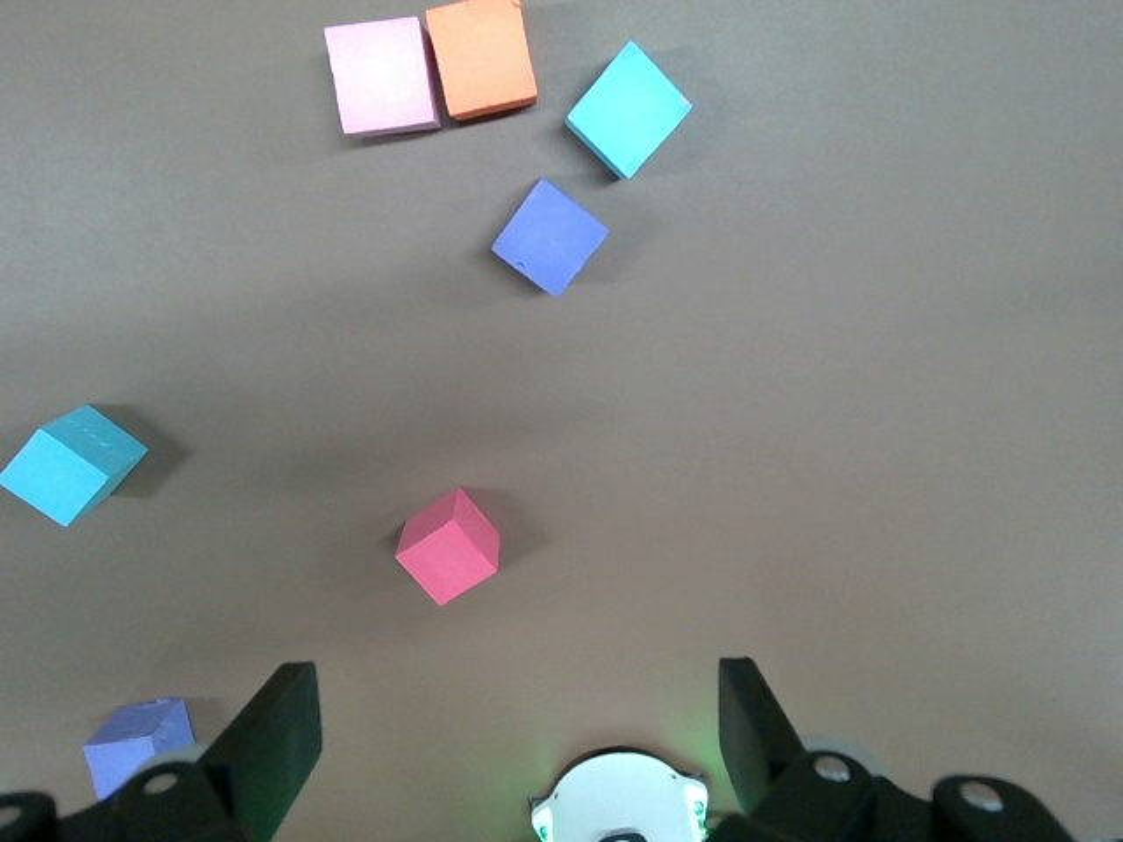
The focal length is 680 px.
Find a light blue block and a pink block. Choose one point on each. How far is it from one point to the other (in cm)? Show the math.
Light blue block: at (76, 456), depth ≈ 50.3 cm
Pink block: at (450, 544), depth ≈ 54.3 cm
Gap in the image plane ≈ 28.3 cm
Depth gap = 54.3 - 50.3 = 4.0 cm
Straight-line distance = √(gap in the image plane² + depth gap²) = √(28.3² + 4.0²) = 28.6 cm
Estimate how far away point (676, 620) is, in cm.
64.7
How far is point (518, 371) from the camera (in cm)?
55.9
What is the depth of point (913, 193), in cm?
51.9
